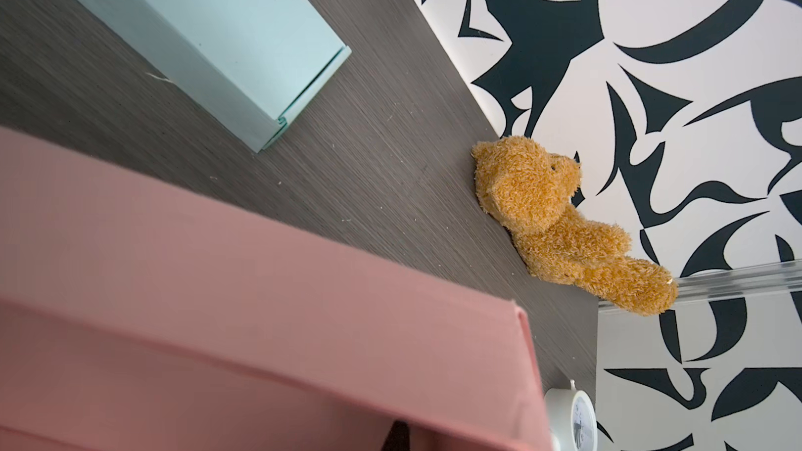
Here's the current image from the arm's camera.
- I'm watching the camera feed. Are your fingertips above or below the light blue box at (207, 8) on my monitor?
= below
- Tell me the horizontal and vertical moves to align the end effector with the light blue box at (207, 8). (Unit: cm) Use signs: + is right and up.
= -13.8, +11.6
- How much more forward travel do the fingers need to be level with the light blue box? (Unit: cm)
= 17.8
